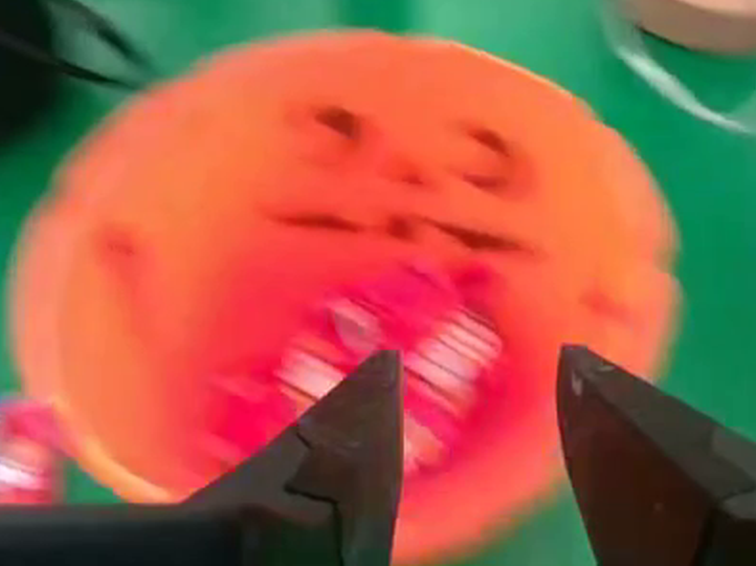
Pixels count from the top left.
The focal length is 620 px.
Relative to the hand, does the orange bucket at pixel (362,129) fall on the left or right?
Left.

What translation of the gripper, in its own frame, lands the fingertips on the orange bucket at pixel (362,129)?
3.3cm left, 2.3cm up, 16.3cm forward.

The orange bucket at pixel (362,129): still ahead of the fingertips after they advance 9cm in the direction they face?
Yes.

